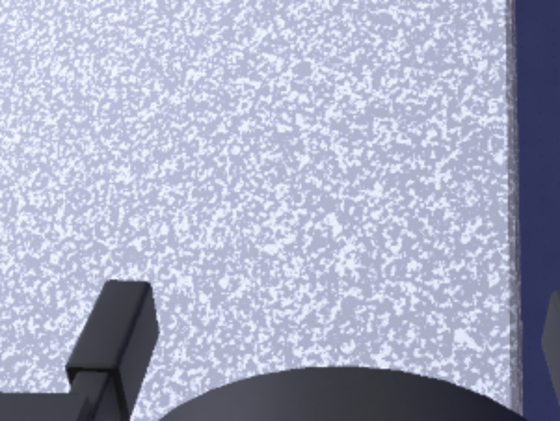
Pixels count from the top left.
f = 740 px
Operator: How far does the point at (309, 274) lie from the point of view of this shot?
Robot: 24.2 cm
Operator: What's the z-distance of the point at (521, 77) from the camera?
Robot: 105.8 cm
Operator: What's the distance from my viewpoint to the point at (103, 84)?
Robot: 30.8 cm
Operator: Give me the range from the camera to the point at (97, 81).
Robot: 31.0 cm
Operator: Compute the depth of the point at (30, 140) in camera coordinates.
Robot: 31.0 cm
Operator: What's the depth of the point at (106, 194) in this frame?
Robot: 28.5 cm
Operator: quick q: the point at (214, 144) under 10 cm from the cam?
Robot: No
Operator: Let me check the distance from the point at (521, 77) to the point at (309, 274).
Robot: 91.1 cm
